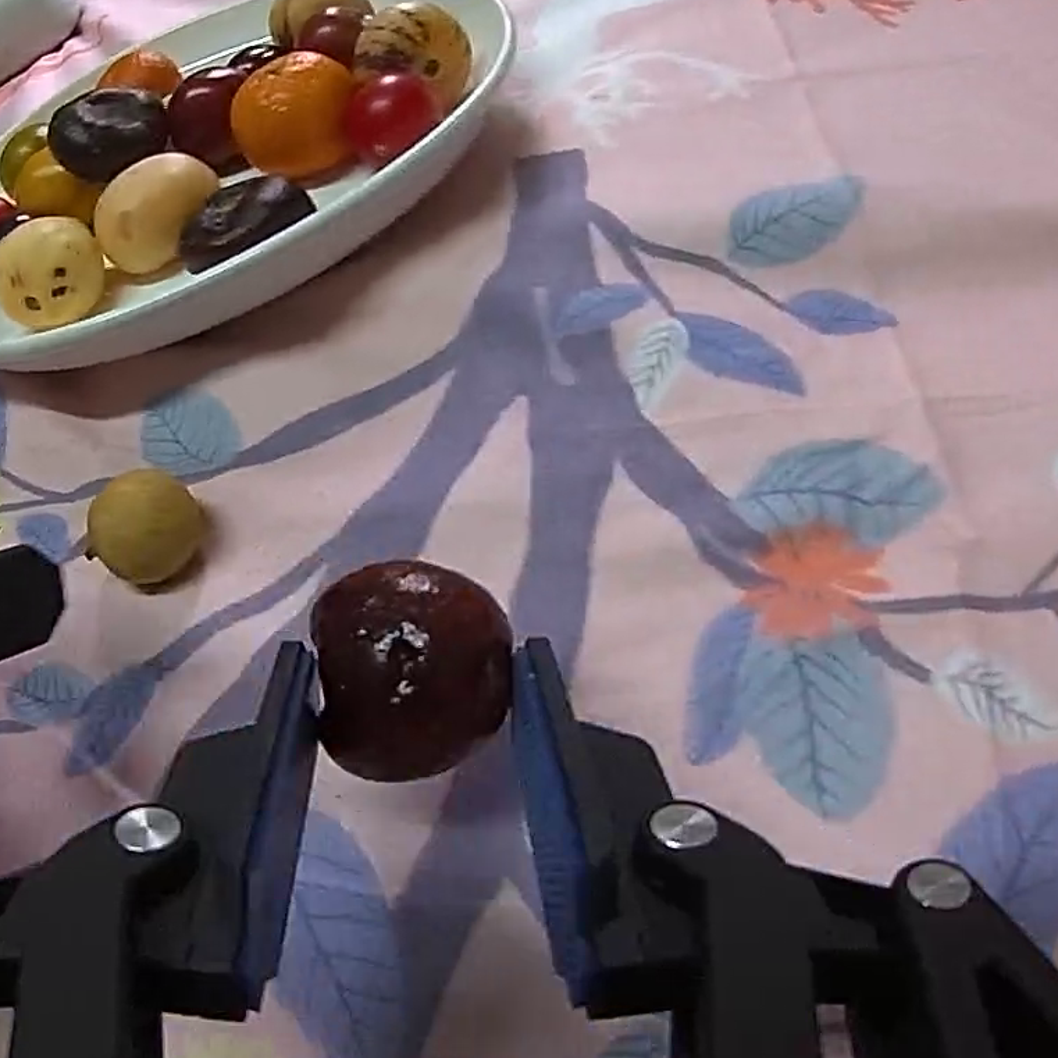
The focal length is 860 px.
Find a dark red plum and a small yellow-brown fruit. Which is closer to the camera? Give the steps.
Dark red plum: pixel (413, 687), depth: about 11.7 cm
Small yellow-brown fruit: pixel (146, 527), depth: about 18.4 cm
Depths: 11.7 < 18.4
Answer: dark red plum
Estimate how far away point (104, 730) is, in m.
0.172
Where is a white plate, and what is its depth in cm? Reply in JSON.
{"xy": [431, 156], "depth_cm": 22.9}
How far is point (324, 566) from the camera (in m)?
0.186
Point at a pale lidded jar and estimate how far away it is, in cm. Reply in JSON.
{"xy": [0, 17], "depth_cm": 54.4}
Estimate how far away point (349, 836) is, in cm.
14.3
